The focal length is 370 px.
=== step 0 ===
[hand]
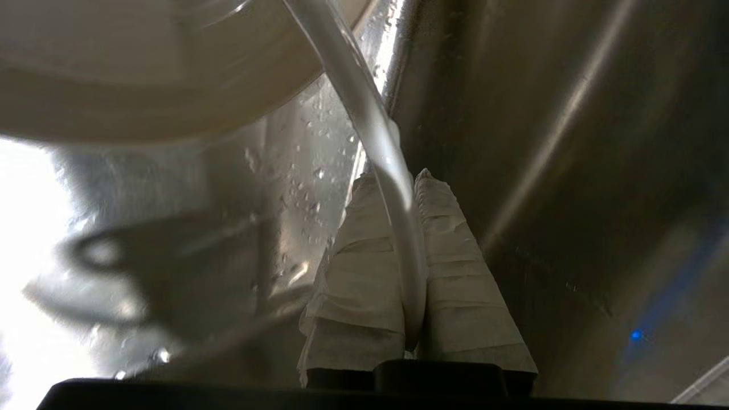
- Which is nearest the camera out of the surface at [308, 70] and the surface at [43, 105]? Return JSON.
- {"answer": "surface at [43, 105]"}
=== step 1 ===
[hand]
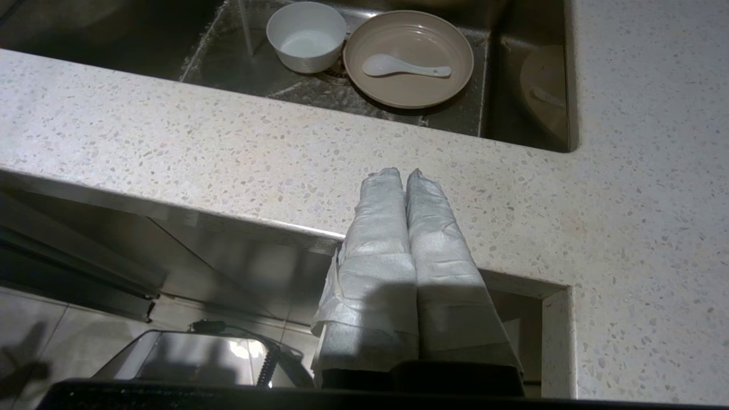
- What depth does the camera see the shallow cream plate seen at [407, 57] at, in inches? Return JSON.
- {"answer_in": 21.3}
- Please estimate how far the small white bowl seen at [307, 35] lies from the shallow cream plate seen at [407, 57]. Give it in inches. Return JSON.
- {"answer_in": 6.1}
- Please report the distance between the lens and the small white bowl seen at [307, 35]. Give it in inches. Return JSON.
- {"answer_in": 21.7}
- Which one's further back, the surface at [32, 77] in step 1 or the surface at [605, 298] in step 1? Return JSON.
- {"answer": "surface at [32, 77] in step 1"}
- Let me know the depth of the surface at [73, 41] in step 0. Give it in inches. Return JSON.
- {"answer_in": 4.3}
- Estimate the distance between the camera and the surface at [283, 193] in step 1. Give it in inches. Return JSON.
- {"answer_in": 8.2}
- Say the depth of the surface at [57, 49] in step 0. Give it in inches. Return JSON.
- {"answer_in": 4.3}
